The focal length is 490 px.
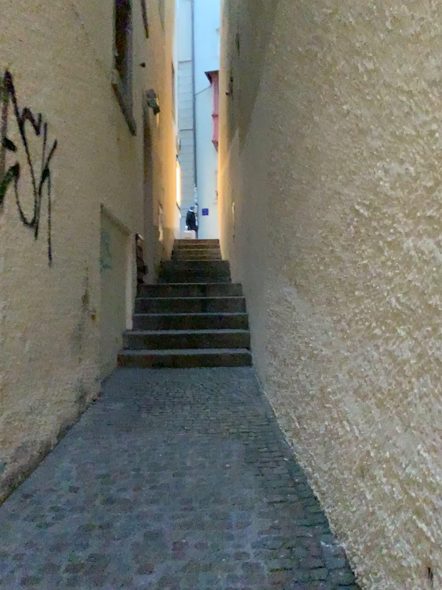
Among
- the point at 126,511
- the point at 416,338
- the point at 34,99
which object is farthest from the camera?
the point at 34,99

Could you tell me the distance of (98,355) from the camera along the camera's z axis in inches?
164

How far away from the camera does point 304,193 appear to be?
2.14 m

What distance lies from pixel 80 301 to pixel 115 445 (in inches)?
48.1

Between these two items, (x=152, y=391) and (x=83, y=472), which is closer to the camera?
(x=83, y=472)

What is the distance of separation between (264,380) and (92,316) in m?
1.44

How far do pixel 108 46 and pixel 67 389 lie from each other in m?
3.18

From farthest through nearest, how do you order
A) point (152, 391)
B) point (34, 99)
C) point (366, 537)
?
point (152, 391)
point (34, 99)
point (366, 537)

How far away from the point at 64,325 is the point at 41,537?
1.52 metres

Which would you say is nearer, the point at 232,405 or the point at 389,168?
the point at 389,168

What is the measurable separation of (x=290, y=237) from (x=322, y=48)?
3.03 feet

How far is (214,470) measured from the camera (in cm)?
231

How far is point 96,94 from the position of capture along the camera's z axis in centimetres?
387

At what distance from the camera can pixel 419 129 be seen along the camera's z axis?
1.05m

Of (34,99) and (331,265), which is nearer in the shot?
(331,265)

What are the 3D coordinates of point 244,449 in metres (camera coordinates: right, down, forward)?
(0.13, 0.84, 2.57)

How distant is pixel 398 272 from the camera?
114cm

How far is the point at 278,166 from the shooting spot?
2.80 metres

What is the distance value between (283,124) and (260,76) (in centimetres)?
125

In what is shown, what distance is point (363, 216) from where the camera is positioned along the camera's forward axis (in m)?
1.36

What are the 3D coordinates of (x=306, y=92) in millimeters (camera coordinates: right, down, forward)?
(363, -826, 2055)

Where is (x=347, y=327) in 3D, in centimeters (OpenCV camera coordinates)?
(39, 12, 150)

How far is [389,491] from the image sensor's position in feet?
3.76
